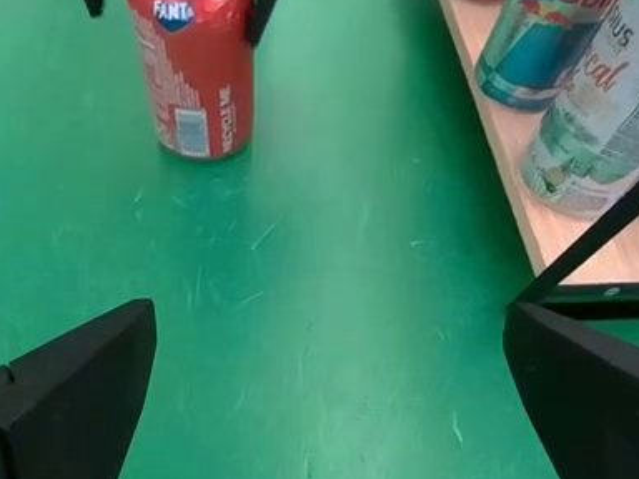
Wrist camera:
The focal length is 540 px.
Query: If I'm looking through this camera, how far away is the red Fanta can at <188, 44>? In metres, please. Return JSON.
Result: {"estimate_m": 0.262}
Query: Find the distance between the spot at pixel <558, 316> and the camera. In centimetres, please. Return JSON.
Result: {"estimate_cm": 10.0}
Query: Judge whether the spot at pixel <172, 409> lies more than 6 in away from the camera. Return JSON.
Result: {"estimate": true}
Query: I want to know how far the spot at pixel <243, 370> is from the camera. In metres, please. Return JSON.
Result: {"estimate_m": 0.279}
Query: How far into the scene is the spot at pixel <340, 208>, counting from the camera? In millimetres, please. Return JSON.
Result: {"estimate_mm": 341}
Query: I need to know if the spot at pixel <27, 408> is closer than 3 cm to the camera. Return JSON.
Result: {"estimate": false}
